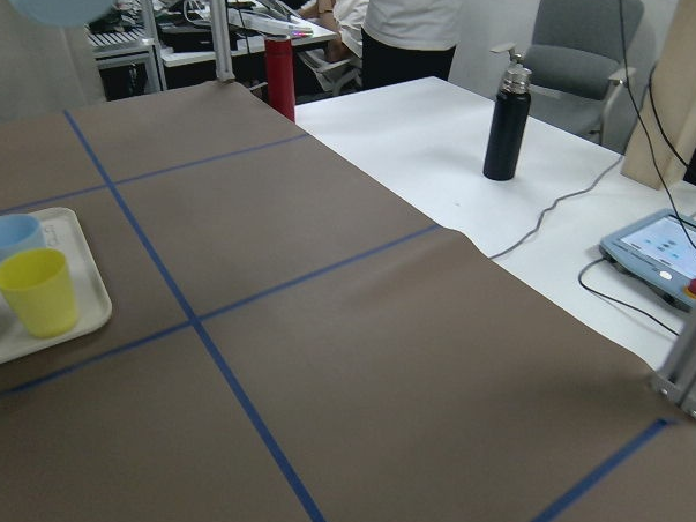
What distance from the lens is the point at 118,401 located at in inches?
21.74

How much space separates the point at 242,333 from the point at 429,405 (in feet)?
0.768

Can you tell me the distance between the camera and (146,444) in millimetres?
513

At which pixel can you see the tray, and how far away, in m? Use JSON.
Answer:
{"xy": [88, 320], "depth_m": 0.647}

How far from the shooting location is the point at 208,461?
0.499 metres

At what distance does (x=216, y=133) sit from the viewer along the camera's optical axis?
3.578ft

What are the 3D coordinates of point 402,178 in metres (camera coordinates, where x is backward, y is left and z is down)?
(-1.164, -0.118, -0.180)

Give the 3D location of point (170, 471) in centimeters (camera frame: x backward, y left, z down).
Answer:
(-49.0, 16.4, 19.4)

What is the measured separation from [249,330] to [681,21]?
0.981m

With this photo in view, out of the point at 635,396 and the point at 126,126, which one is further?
the point at 126,126

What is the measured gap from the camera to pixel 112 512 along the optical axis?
45.8cm

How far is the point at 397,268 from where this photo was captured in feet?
2.421

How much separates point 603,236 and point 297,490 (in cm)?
77.9

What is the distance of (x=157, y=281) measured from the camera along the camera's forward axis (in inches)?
27.98

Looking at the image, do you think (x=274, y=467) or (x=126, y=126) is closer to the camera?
(x=274, y=467)

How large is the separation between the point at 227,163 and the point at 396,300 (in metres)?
0.476

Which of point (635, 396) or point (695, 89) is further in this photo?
point (695, 89)

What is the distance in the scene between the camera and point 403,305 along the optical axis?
67.7 cm

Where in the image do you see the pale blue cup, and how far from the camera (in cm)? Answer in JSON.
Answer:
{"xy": [8, 233], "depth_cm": 67.1}
